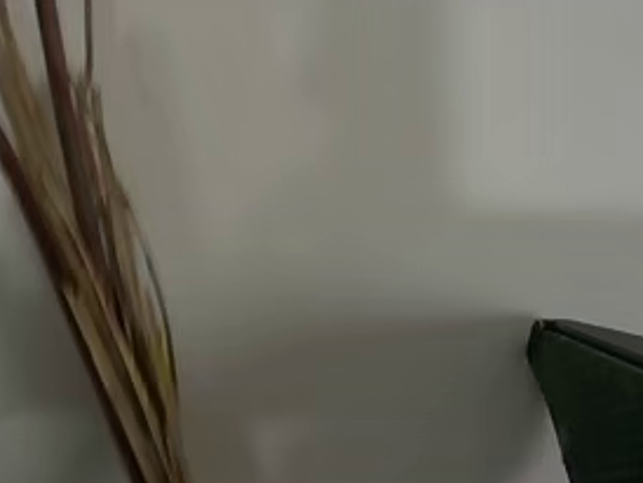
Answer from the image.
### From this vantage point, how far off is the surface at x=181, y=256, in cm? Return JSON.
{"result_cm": 11.0}

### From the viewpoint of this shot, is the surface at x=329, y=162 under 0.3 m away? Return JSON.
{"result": true}

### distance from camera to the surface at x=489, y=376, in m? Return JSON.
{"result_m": 0.113}

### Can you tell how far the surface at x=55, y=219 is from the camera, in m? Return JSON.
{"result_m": 0.107}

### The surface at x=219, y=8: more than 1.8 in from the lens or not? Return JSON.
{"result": true}

